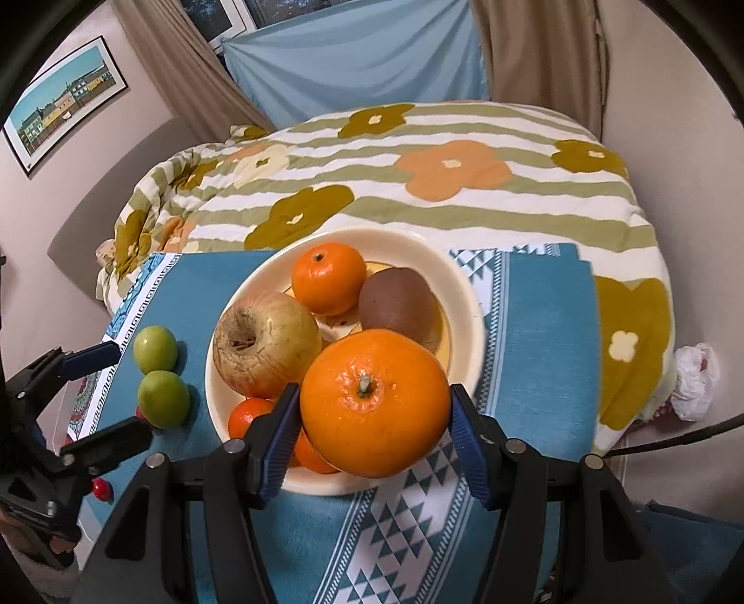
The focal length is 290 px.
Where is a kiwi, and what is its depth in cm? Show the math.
Pixel: (396, 298)
Edges: (360, 292), (435, 311)
Apparent size = √((435 - 360)² + (311 - 292)²) = 77 px
True size ≈ 5.0 cm
Depth = focal length · true size / apparent size = 290 · 5.0 / 77 = 18.8 cm
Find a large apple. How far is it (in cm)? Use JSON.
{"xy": [267, 340], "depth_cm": 15.1}
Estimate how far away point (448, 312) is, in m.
0.186
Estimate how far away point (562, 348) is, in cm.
15.7
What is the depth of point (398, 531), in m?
0.134
